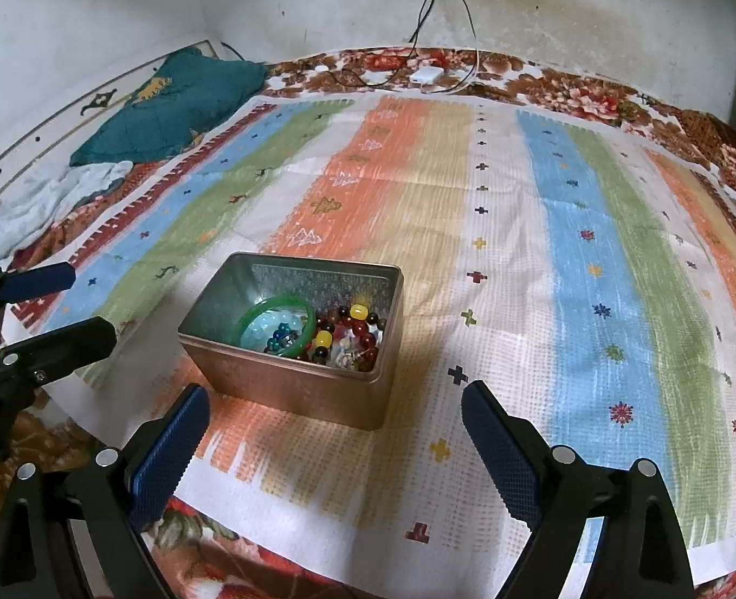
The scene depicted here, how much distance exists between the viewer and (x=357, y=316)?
10.42 inches

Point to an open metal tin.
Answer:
(286,383)

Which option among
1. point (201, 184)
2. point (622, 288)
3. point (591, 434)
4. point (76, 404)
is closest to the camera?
point (591, 434)

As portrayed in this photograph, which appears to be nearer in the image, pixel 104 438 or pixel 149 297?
pixel 104 438

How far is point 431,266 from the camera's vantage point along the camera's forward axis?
32.3 cm

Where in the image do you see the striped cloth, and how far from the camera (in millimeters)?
(585, 280), 296 millimeters

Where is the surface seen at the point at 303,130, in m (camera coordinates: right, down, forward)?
(-0.126, -0.343, 0.606)

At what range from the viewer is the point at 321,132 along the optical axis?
0.588 metres

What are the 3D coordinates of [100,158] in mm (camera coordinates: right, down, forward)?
(-684, -373, 598)

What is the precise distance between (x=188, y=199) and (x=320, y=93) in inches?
21.65

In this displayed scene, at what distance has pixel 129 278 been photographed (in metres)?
0.347

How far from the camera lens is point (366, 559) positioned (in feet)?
0.493

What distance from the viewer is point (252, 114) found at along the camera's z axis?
752mm

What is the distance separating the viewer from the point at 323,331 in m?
0.252

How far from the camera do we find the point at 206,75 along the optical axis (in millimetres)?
781

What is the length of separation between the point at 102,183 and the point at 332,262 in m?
0.704

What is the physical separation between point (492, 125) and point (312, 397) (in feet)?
2.029

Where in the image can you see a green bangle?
[276, 304]

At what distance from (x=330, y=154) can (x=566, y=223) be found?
37.5 centimetres

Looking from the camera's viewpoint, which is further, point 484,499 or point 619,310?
point 619,310
